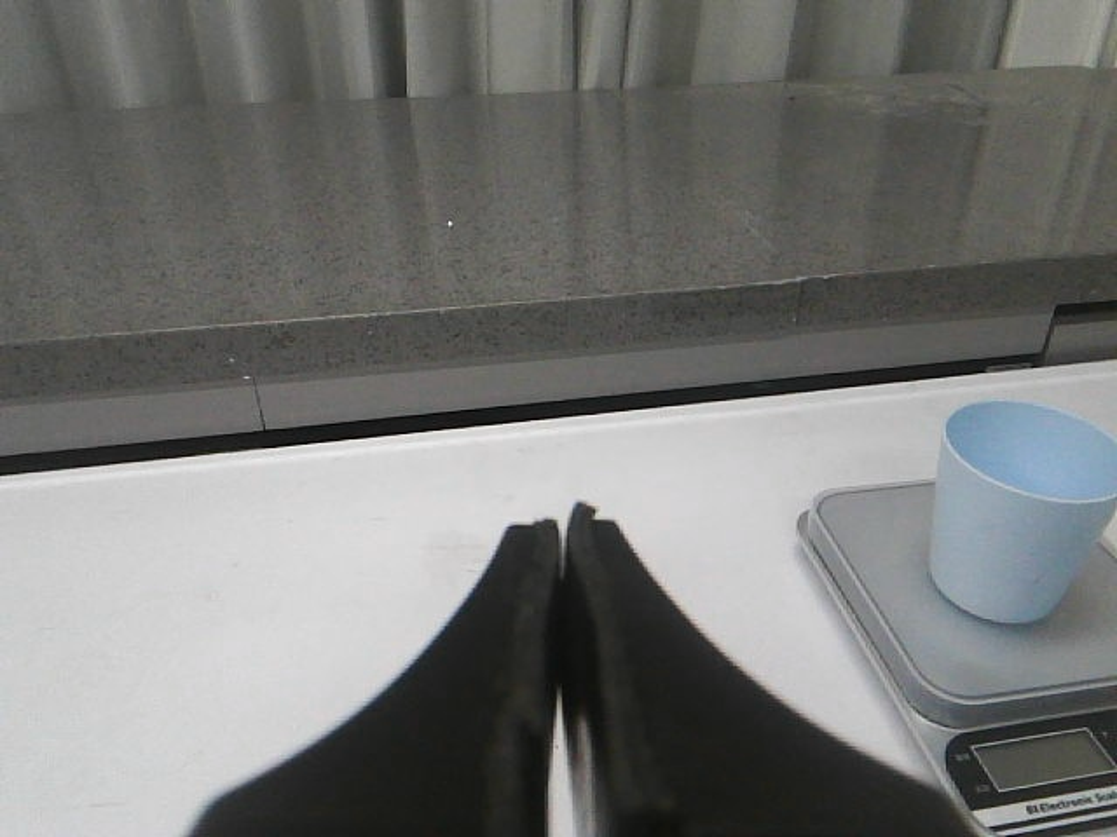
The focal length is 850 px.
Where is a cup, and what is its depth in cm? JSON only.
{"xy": [1037, 541], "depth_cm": 36.2}
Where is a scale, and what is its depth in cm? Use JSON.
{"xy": [1006, 705], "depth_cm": 37.0}
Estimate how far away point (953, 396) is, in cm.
64.1
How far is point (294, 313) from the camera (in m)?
0.556
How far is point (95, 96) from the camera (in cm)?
105.1
